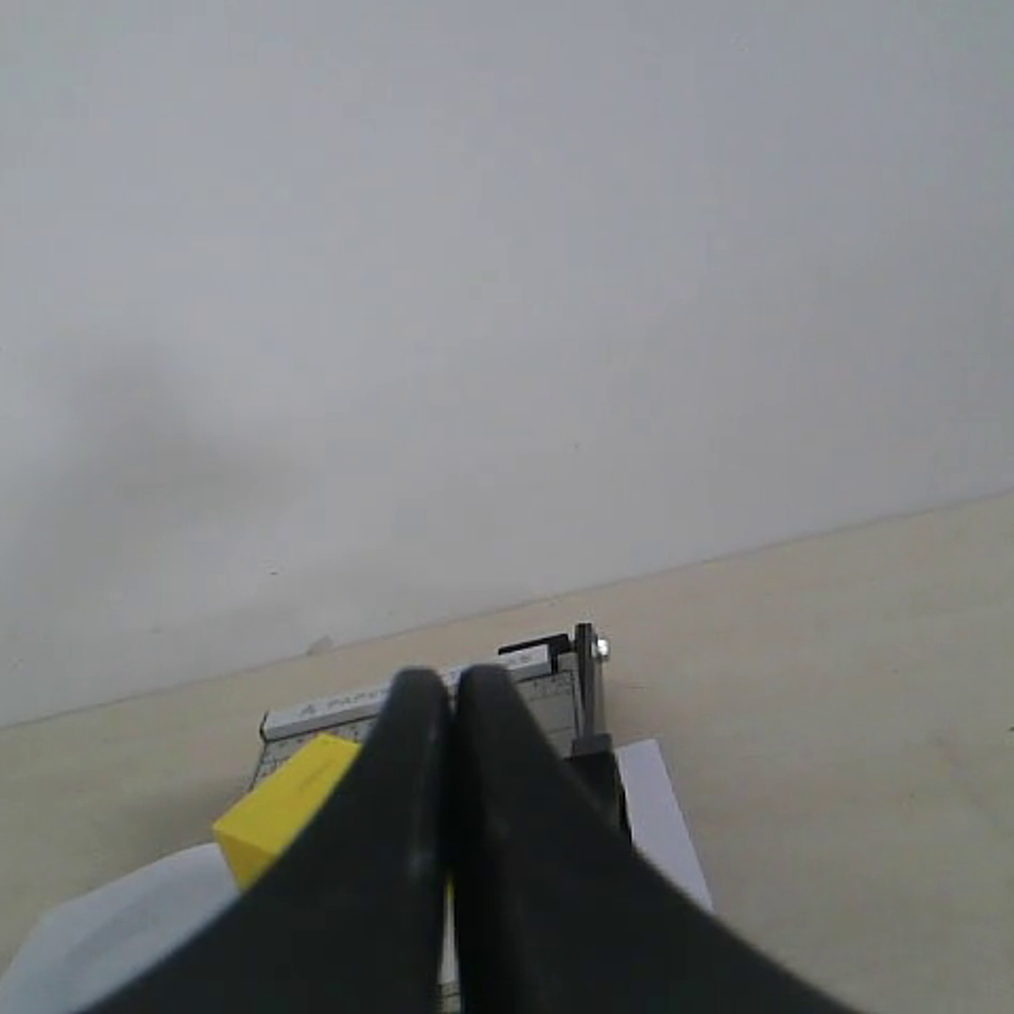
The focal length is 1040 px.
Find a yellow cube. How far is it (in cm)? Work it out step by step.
Position in the image: (260, 824)
Edges: (226, 862), (338, 738)
Size in the image = √((338 − 226)² + (862 − 738)²) = 167 px
Actual size ≈ 6.4 cm
Distance from the camera = focal length × actual size / size in the image = 1040 × 6.4 / 167 = 39.9 cm
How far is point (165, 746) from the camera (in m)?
0.68
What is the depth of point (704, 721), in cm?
53.3
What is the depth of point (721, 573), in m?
0.67
